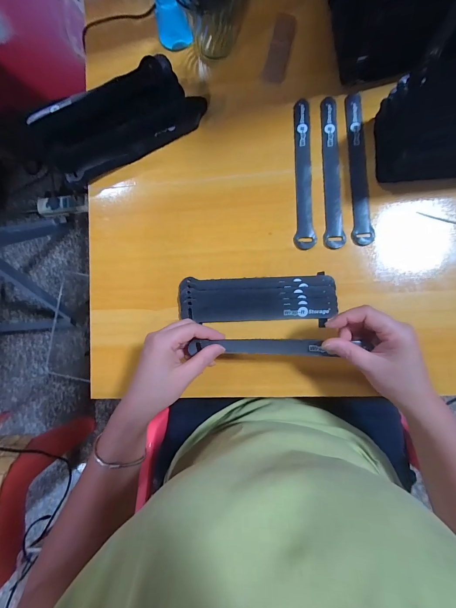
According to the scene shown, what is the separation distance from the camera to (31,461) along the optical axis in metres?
0.69

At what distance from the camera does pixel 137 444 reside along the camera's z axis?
0.29m

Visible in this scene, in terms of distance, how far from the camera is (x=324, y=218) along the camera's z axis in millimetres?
359

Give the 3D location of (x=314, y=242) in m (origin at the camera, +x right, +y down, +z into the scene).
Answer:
(0.114, -0.081, 0.355)

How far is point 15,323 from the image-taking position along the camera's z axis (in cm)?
97.0

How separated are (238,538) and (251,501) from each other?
22mm

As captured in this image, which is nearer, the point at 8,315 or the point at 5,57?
the point at 5,57

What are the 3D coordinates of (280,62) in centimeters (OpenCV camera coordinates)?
(7.6, -35.1, 38.9)

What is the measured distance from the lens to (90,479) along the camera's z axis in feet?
0.93

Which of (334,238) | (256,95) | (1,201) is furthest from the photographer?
(1,201)

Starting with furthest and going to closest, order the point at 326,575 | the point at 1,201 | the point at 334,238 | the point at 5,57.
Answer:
the point at 1,201, the point at 5,57, the point at 334,238, the point at 326,575

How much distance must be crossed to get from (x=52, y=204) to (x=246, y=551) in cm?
115.1

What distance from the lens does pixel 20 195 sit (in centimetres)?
103.0

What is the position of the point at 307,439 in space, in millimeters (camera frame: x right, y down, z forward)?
(91, 154, 305)

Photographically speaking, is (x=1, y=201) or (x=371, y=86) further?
(x=1, y=201)

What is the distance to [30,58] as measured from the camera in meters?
0.54

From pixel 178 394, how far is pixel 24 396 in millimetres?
992

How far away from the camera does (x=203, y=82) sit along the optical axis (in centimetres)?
40.3

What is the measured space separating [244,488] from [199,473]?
3.9cm

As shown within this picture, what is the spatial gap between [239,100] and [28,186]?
3.481ft

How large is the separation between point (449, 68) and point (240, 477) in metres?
0.54

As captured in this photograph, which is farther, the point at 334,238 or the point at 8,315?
the point at 8,315

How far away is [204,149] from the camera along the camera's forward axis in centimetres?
38.7
